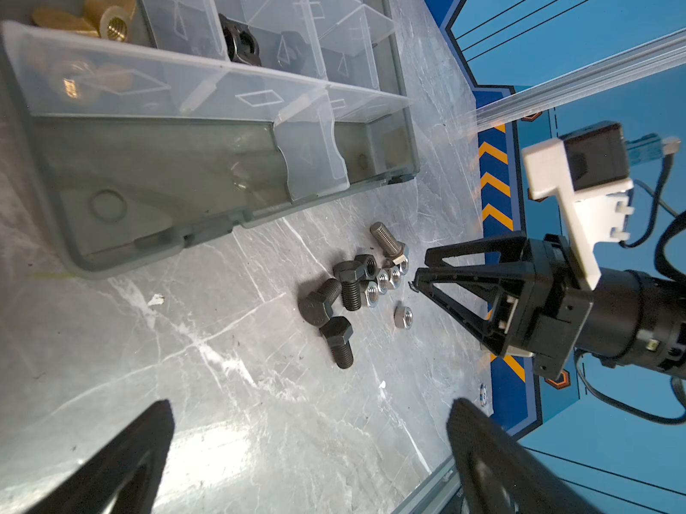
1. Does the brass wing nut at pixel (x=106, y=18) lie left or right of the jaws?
Left.
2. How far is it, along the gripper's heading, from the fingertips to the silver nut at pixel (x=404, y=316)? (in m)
0.206 m.
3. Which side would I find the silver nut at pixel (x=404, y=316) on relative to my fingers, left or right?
Right.
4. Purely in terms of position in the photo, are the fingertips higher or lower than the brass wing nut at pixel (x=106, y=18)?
Lower.
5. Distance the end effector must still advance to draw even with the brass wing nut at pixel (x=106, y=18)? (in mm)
99 mm.
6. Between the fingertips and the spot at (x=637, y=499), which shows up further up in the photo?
The fingertips.
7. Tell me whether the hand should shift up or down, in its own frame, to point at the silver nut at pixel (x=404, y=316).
Down.
